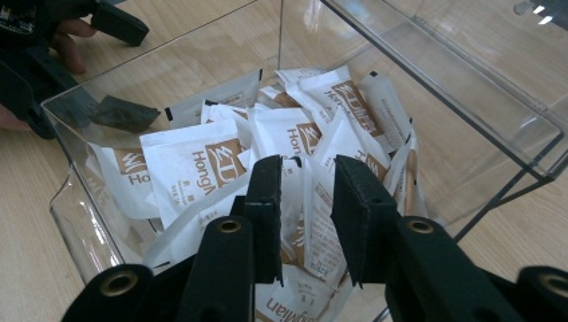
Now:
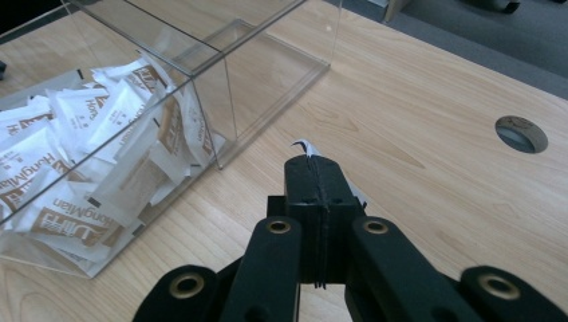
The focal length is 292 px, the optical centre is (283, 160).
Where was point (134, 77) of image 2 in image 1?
[340, 99]
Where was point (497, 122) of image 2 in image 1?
out of view
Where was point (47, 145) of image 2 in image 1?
hidden
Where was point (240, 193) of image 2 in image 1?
hidden
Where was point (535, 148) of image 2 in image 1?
out of view
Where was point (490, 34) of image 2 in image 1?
out of view
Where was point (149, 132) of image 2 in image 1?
hidden
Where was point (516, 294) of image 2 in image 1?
on the gripper
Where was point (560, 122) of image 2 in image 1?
out of view
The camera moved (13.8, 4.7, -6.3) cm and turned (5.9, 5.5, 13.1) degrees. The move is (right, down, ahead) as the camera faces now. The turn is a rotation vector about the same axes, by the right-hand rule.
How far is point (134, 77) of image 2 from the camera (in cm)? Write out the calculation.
In image 1: (340, 99)
Lens distortion: small
With the camera's turn undone = (340, 99) rotated by (-5.9, -5.5, -13.1) degrees = (299, 122)
Disparity in x = 299 - 134 = 165 px
Pixels from centre = 299 - 283 = 16 px
Depth = (focal length * move right - pixels from centre * move ahead) / disparity = (292 * 13.8 - 16 * (-6.3)) / 165 = (4029.6 - (-100.8)) / 165 = 4130.4 / 165 = 25.0 cm
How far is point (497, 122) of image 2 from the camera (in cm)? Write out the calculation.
In image 1: out of view, so can't triangulate
Estimated depth ≈ 30.9 cm
